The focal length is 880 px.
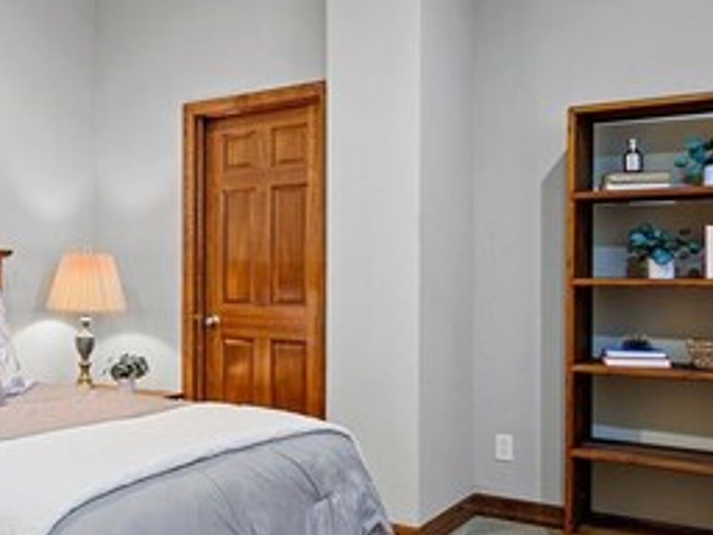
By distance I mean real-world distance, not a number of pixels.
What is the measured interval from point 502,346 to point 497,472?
0.60 m

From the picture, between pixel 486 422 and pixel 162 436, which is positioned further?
pixel 486 422

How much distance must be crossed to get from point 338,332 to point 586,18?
179 cm

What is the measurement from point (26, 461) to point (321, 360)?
223 cm

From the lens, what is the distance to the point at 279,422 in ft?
9.74

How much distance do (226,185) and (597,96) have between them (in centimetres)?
183

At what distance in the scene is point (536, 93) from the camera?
4.35 meters

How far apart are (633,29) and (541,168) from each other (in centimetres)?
69

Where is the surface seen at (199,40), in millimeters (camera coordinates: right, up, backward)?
(-863, 1228, -4729)

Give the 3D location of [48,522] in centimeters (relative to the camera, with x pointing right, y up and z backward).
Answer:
(-67, -56, -182)

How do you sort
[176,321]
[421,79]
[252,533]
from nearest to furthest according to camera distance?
1. [252,533]
2. [421,79]
3. [176,321]

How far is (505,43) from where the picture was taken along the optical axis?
174 inches

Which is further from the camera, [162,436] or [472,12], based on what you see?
[472,12]

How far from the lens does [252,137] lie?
4642 millimetres

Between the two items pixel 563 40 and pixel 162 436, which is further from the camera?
pixel 563 40

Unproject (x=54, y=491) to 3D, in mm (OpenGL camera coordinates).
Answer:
(-700, -522, -1941)

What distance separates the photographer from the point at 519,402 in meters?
4.33

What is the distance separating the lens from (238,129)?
4683 millimetres

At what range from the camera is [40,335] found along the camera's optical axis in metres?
4.51

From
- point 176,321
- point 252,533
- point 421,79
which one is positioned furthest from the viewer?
point 176,321

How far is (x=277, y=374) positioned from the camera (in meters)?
4.48

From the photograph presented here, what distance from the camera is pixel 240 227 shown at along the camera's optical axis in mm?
4644

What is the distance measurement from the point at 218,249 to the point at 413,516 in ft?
5.77
